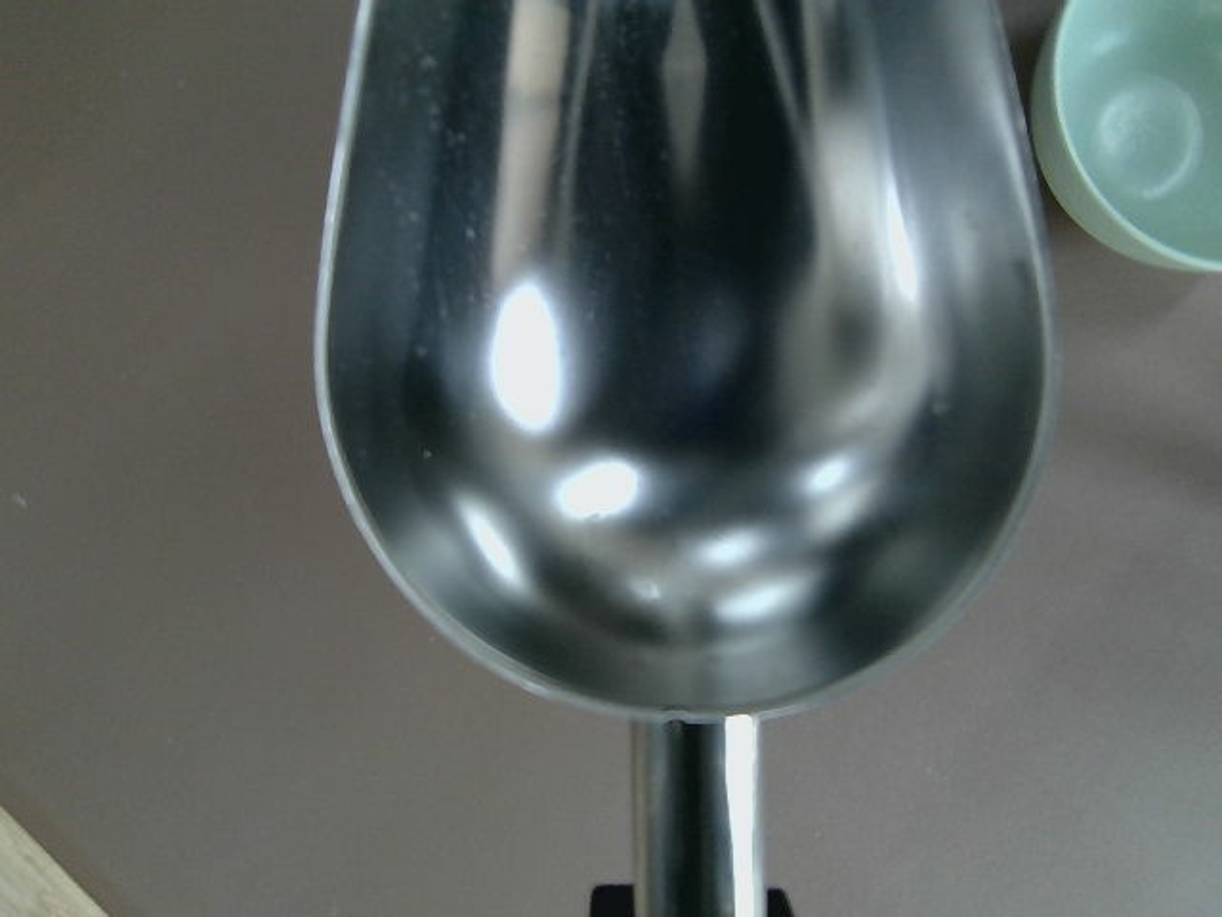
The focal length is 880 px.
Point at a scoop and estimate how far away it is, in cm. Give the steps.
Pixel: (684, 329)
Opposite edges: (333, 458), (1033, 458)
Span in the image = 1033 − 333 = 700 px
True span ≈ 9.9 cm
Depth = focal length × true span / span in the image = 880 × 9.9 / 700 = 12.4 cm
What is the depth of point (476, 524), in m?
0.12
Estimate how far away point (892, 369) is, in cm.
13.0
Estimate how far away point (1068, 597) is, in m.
0.36
